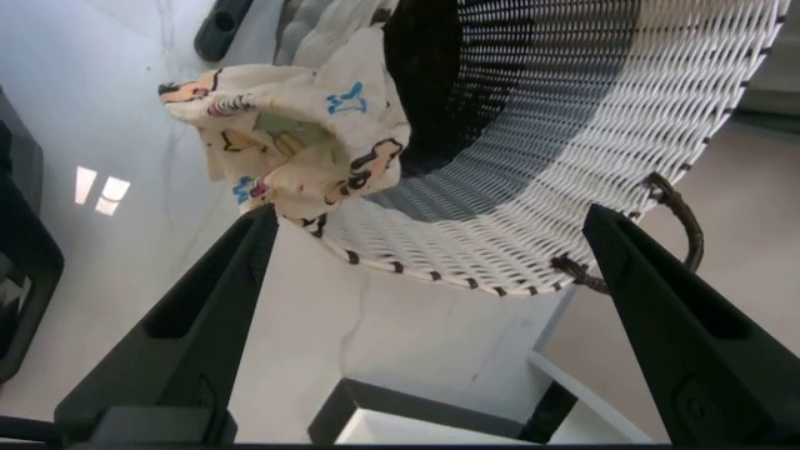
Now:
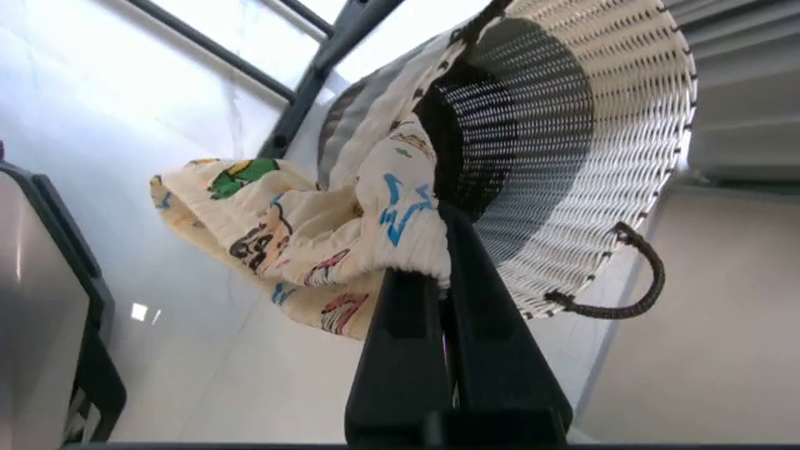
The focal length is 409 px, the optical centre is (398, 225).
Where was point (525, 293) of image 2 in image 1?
[527, 254]
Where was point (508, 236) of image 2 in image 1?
[507, 172]
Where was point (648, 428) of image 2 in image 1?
[618, 361]
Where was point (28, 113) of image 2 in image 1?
out of view
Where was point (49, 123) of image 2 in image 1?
out of view
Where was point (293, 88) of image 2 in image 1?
out of view
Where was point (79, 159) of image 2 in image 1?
out of view
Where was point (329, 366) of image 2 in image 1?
[296, 296]
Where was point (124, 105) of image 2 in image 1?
out of view
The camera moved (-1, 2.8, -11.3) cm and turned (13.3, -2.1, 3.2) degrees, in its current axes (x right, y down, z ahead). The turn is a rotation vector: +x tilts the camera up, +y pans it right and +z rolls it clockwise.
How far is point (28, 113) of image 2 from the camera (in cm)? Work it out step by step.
Same point in image 1: out of view, so can't triangulate
Depth: about 57.7 cm
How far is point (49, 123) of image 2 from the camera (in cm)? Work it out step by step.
Same point in image 1: out of view, so can't triangulate
Depth: about 58.8 cm
